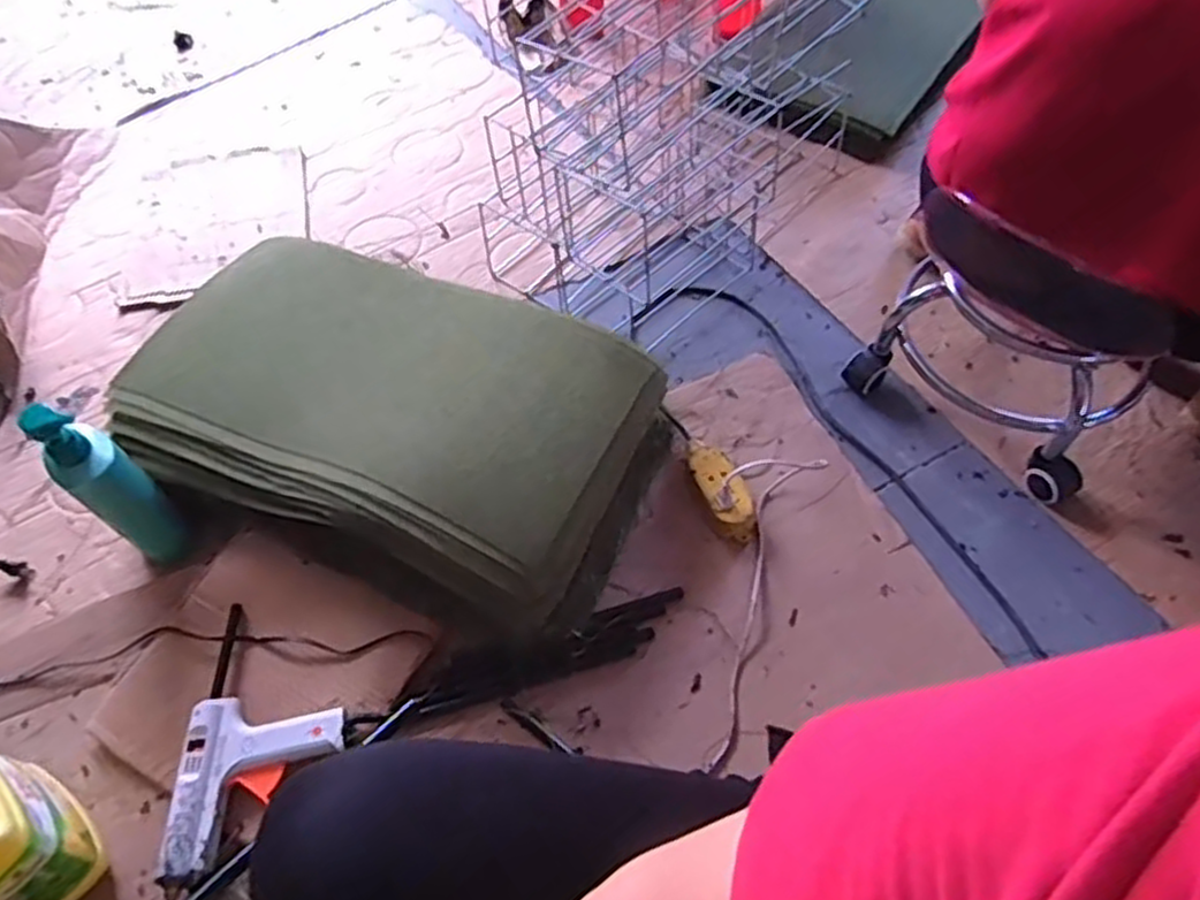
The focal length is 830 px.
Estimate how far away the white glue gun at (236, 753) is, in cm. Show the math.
Endpoints: (156, 879), (343, 708)
Actual size ≈ 25.1 cm
Apparent size = sqrt((343 - 156)^2 + (879 - 708)^2) = 253 px
Depth = focal length * actual size / apparent size = 830 * 25.1 / 253 = 82.3 cm
